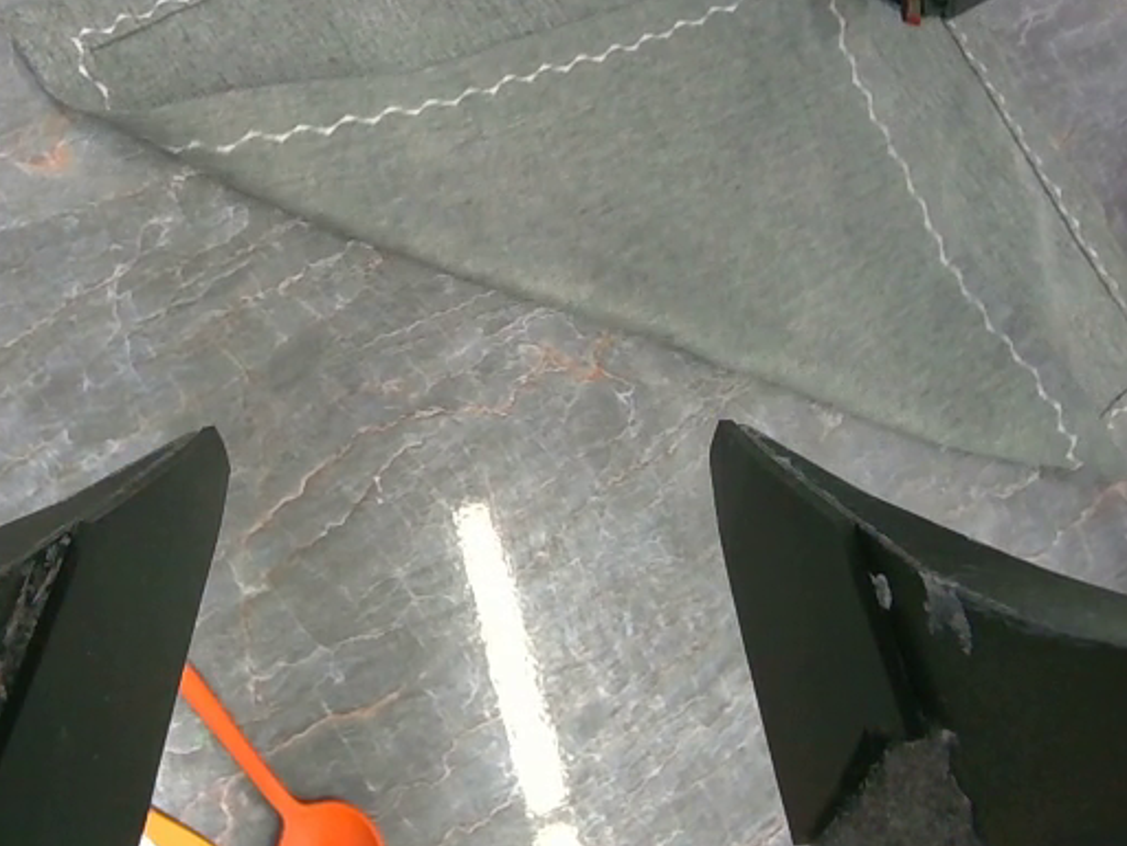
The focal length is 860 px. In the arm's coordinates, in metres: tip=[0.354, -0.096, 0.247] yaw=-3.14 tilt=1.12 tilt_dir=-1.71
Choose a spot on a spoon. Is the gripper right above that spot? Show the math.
Spoon: at (328, 831)
Spot straight below the gripper: (318, 499)
Offset right in the image ≈ 0.008 m
Offset up in the image ≈ -0.132 m
Image right, in the arm's axes = (cos(yaw), sin(yaw)) = (cos(-3.14), sin(-3.14)) = (-1.000, -0.002)
Image up, in the arm's axes = (-sin(yaw), cos(yaw)) = (0.002, -1.000)
Move = offset right * image right + offset up * image up = 0.008 * (-1.000, -0.002) + (-0.132) * (0.002, -1.000) = (-0.008, 0.132) m
Goal = tip + move = (0.354, -0.096) + (-0.008, 0.132) = (0.346, 0.036) m
Distance to move = sqrt((-0.008)^2 + 0.132^2) = 0.132 m
Lined up (within 0.02 m)? 0.132 >= 0.02, so no
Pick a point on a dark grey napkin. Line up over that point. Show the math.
Dark grey napkin: at (548, 62)
Spot straight below the gripper: (318, 499)
Offset right in the image ≈ 0.106 m
Offset up in the image ≈ 0.220 m
Image right, in the arm's axes = (cos(yaw), sin(yaw)) = (cos(-3.14), sin(-3.14)) = (-1.000, -0.002)
Image up, in the arm's axes = (-sin(yaw), cos(yaw)) = (0.002, -1.000)
Move = offset right * image right + offset up * image up = 0.106 * (-1.000, -0.002) + 0.220 * (0.002, -1.000) = (-0.106, -0.220) m
Goal = tip + move = (0.354, -0.096) + (-0.106, -0.220) = (0.248, -0.316) m
Distance to move = sqrt((-0.106)^2 + (-0.220)^2) = 0.244 m
Lined up before the move (within 0.02 m)? 0.244 >= 0.02, so no
